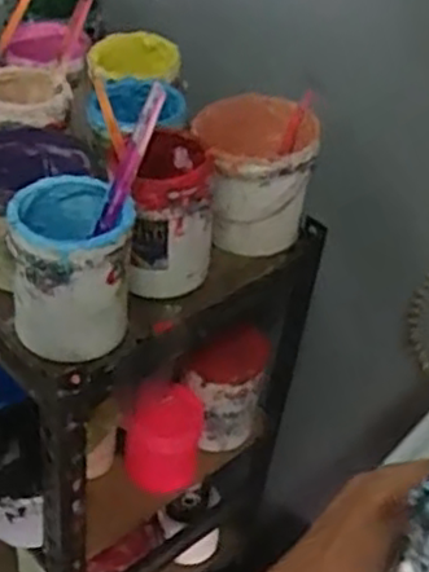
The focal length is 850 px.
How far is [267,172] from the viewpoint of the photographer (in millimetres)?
808

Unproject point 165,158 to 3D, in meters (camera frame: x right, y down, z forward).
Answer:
(-0.049, -0.124, 0.832)

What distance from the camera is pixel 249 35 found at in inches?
47.75

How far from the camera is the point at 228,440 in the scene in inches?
41.41

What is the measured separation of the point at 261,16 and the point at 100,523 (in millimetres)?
717

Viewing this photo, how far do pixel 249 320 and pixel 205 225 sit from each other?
0.181m

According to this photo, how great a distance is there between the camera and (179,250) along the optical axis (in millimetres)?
789

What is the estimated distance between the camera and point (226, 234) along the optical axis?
872 mm

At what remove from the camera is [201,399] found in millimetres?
996

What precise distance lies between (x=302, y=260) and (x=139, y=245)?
212mm

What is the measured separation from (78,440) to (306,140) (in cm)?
35.7

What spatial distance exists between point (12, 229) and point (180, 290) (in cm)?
21.0

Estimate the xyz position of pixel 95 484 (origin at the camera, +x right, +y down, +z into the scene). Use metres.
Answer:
(-0.145, 0.241, 1.018)

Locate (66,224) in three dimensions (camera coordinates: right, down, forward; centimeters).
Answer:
(-13.3, -5.5, 75.7)

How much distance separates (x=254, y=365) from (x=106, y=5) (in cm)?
49.7

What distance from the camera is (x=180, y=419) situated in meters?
0.964

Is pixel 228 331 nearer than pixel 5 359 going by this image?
No

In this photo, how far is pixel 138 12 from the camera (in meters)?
1.132

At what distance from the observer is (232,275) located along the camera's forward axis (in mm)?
860
